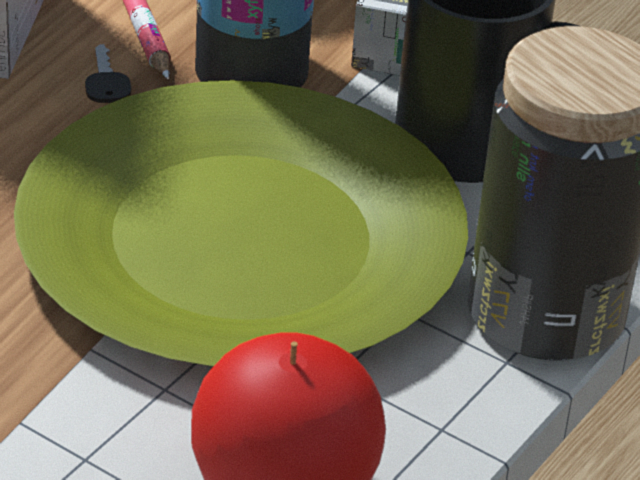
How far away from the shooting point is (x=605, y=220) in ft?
3.10

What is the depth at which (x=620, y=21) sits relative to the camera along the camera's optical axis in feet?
9.16

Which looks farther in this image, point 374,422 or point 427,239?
point 427,239

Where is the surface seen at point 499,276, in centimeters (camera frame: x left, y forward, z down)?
(-8.0, 97.8, 1.6)

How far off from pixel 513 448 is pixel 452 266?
0.343ft

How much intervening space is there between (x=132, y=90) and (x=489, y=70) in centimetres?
19.8

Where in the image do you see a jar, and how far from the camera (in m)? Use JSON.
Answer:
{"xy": [560, 196], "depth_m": 0.935}

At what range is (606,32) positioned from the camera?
3.146 ft

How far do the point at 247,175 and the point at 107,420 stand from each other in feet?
0.59

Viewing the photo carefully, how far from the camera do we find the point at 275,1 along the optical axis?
43.39 inches

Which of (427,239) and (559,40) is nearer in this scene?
(559,40)

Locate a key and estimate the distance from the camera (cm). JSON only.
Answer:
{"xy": [106, 80], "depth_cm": 114.2}

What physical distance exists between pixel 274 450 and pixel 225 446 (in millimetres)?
21

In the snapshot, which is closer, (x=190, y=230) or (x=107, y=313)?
(x=107, y=313)

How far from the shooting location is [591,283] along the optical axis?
96.6 cm

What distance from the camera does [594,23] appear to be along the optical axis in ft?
9.14

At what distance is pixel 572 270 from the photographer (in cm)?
96.0

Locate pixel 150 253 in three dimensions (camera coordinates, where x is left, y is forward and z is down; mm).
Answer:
(80, 1036, 6)

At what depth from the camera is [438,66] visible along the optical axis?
1.06 m
